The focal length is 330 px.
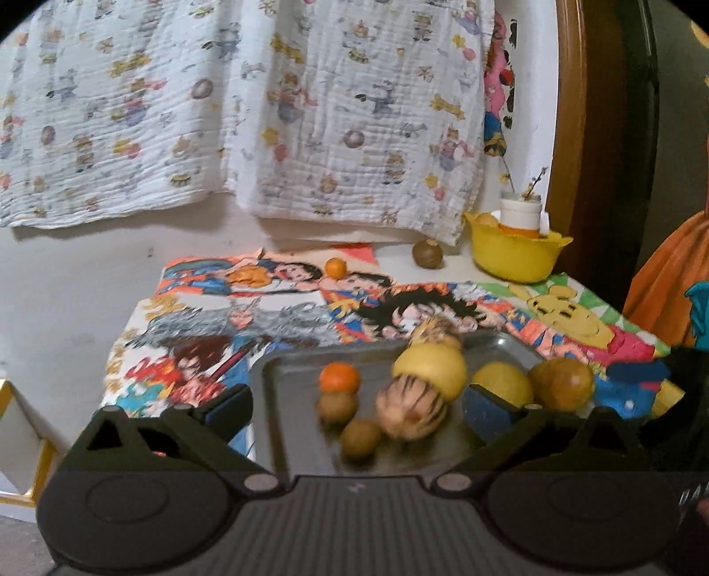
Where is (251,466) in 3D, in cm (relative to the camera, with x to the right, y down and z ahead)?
(-2.3, 3.5, 6.3)

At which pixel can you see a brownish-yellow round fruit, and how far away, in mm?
(563, 383), 239 mm

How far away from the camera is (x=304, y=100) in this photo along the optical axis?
434mm

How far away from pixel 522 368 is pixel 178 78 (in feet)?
2.043

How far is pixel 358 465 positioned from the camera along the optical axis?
8.30 inches

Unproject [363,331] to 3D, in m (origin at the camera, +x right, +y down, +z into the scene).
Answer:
(0.006, 0.028, 0.380)

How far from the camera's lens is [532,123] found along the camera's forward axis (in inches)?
23.32

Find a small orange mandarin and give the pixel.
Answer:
(339, 377)

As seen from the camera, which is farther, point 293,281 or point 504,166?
point 504,166

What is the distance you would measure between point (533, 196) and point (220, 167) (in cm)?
53.9

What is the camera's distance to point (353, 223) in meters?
0.562

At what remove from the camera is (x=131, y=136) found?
1.251 feet

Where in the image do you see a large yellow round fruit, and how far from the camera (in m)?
[432,369], 0.249 m

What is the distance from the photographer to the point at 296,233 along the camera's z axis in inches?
21.33

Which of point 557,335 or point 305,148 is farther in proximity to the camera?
point 305,148

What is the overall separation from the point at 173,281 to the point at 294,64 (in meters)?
0.380

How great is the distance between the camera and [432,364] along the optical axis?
252 millimetres

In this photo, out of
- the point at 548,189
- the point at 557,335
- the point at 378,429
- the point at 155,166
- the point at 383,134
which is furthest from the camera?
the point at 548,189

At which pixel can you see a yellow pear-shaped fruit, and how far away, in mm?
(503,383), 221 mm

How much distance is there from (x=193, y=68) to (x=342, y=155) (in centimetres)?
29.2

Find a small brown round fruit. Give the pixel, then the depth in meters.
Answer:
[337,406], 0.236 meters

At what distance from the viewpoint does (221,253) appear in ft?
1.758
